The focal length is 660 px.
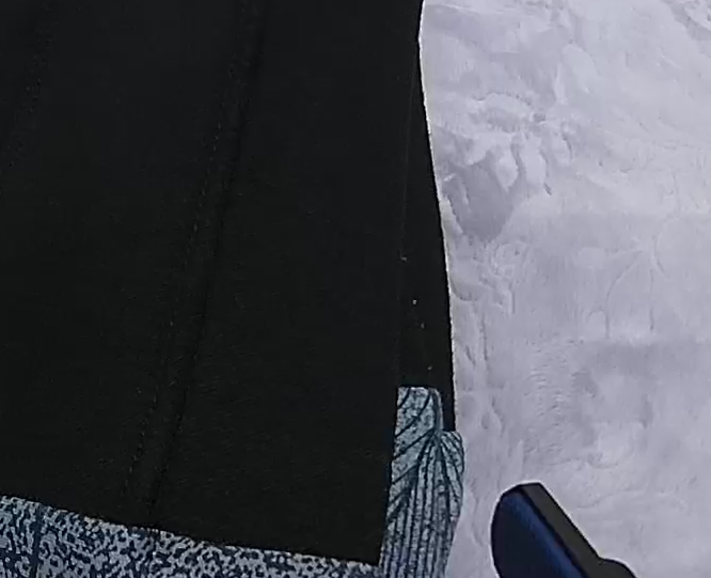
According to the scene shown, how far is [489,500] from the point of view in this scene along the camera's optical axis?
0.560ft

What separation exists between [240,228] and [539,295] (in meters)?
0.109

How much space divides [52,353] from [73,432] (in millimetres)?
17

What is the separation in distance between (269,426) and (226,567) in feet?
0.088

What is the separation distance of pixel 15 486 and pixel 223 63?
0.351ft

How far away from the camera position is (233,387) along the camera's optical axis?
0.394 feet

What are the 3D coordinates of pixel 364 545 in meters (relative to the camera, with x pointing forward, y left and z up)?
(0.110, -0.003, -0.045)

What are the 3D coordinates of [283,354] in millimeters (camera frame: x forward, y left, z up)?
(125, 14, -12)

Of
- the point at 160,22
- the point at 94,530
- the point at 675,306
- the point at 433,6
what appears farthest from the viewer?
the point at 433,6

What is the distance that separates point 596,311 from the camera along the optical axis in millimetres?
209

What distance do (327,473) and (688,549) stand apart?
0.140 metres

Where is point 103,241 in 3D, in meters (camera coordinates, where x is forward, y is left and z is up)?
(0.128, 0.051, 0.010)

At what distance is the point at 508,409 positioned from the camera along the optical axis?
7.26 inches

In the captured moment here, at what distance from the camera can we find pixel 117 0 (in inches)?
6.16

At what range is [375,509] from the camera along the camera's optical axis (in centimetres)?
11.4

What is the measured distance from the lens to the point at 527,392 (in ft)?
0.618

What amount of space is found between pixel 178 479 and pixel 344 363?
3.8 centimetres

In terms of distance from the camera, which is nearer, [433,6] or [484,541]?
[484,541]

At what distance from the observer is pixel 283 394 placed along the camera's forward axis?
0.121 m

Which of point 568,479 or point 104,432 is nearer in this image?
point 104,432

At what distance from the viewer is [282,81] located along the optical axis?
153mm

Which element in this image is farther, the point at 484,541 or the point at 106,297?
the point at 484,541

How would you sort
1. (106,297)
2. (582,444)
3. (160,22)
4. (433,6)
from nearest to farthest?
1. (106,297)
2. (160,22)
3. (582,444)
4. (433,6)
